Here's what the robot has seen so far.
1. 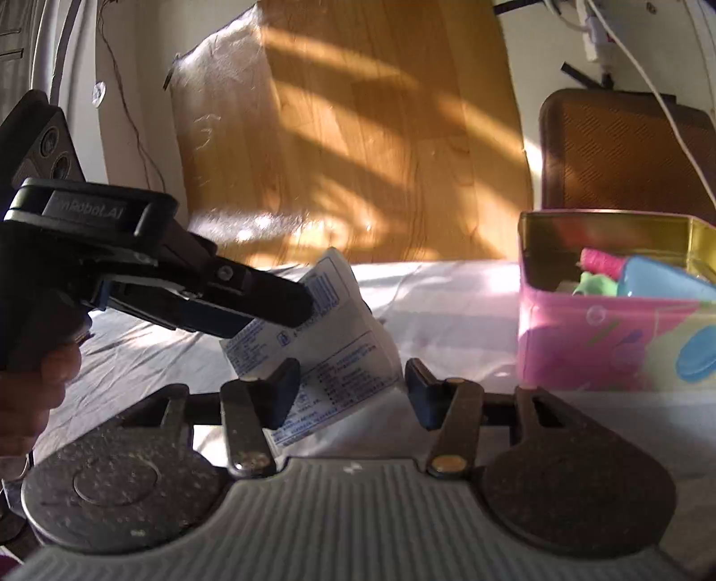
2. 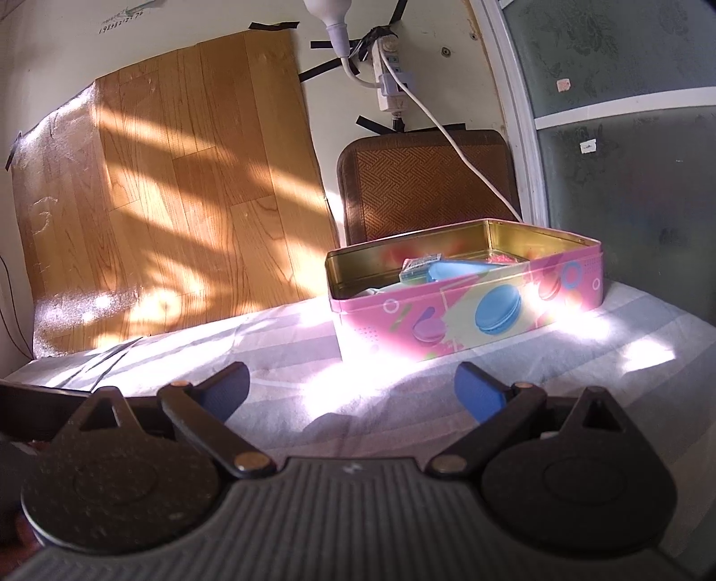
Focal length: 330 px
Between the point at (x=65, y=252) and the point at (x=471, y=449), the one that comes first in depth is the point at (x=471, y=449).
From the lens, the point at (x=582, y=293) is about 29.1 cm away.
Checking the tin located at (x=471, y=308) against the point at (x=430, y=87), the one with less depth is the tin located at (x=471, y=308).
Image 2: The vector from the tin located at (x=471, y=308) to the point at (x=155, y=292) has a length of 59.8 cm.
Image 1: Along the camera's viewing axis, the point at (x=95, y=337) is 41.3 cm out.
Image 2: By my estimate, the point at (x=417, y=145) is 58.2 cm from the camera.
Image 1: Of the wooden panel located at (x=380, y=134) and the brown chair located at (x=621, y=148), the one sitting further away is the wooden panel.
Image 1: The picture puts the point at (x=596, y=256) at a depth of 26.5 cm.
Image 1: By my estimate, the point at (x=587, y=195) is 40.8 cm from the camera.
